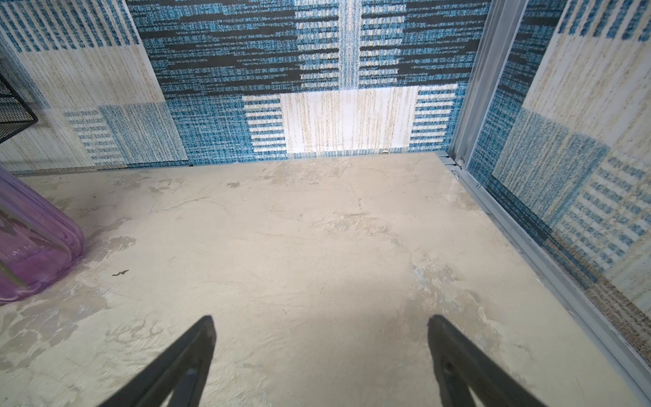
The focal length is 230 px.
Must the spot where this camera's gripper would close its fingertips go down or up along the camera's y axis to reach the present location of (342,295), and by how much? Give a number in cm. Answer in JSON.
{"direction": "down", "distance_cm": 4.1}

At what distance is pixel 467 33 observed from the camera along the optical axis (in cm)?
35.9

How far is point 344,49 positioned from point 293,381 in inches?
16.67

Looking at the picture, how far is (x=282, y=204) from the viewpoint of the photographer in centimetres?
34.8

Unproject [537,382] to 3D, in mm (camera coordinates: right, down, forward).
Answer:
(168, 131, 178)

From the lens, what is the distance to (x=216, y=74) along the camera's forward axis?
1.332 feet

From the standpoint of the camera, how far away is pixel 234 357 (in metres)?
0.20

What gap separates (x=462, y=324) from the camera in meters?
0.21

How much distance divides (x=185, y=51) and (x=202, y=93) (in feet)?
0.20

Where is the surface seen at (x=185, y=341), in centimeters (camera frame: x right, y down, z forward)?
(-4.7, 4.5, 7.8)

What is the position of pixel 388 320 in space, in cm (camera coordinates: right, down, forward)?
(6.3, 10.5, 21.8)

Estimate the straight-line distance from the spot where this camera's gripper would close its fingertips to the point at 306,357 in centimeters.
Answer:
12.7

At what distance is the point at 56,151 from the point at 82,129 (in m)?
0.09

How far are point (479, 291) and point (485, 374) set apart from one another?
0.690 feet

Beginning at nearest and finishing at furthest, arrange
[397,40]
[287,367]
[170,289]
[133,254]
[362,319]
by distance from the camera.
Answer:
[287,367]
[362,319]
[170,289]
[133,254]
[397,40]

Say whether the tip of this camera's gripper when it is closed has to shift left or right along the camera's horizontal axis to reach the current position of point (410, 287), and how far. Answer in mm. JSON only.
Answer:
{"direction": "right", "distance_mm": 94}

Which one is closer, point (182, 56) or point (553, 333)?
point (553, 333)

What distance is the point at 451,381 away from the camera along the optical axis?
0.271ft

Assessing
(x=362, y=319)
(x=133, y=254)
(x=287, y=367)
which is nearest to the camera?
(x=287, y=367)

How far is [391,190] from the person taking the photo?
375mm

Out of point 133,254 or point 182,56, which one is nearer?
point 133,254

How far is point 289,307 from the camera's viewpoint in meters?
0.23

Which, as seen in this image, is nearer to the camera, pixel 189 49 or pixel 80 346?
pixel 80 346

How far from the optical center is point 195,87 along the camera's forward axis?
0.42m

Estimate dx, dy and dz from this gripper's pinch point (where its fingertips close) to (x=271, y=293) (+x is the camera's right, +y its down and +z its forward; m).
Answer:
(-0.054, 0.040, 0.147)

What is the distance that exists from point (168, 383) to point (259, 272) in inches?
7.76

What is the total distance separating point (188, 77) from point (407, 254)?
450 mm
